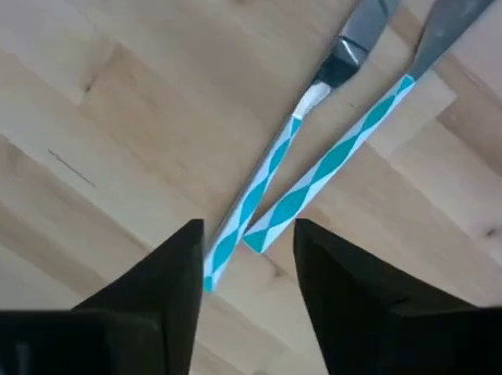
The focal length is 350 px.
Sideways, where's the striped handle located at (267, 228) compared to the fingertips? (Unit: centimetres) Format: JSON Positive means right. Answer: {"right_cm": 1.5}
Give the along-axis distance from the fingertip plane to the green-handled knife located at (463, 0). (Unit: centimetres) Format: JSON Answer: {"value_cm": 7.3}
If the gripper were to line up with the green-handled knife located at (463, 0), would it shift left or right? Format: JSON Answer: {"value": "right"}
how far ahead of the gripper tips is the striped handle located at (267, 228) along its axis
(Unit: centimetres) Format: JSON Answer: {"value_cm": 7.7}
